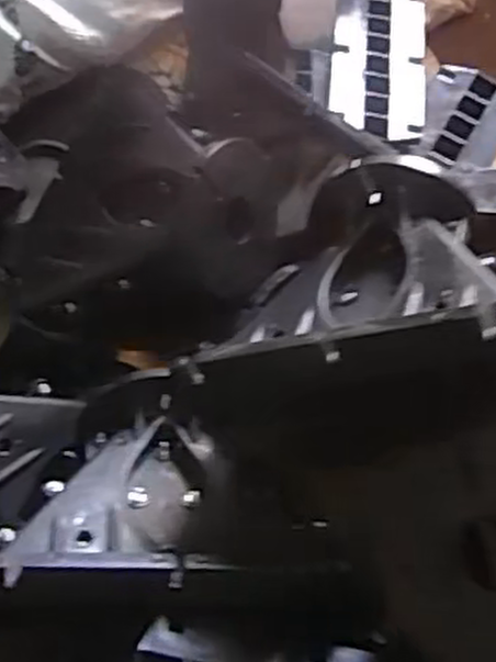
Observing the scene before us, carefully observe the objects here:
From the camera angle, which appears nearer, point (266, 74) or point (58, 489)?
point (58, 489)

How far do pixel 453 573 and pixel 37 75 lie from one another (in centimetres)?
69.9

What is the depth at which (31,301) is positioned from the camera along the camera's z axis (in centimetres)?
63.8

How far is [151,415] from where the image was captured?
580mm

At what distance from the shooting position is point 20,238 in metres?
0.86

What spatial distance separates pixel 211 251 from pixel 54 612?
29.1cm

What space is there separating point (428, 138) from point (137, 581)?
1.496 ft

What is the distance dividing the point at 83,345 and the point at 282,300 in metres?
0.28

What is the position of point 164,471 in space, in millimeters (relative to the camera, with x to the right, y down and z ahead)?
(-56, 94, 569)

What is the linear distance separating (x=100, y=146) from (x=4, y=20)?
246 millimetres

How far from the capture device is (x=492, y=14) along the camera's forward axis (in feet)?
3.27

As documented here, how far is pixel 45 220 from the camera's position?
2.124ft

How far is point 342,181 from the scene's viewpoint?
0.55 metres

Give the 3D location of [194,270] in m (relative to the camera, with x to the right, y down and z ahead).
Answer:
(-0.036, -0.042, 0.579)

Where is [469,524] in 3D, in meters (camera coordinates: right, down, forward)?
(0.108, 0.093, 0.402)

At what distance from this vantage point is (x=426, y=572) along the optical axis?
431 millimetres

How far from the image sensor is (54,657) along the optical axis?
61.6 centimetres

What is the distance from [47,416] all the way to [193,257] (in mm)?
156

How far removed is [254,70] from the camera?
0.70 metres
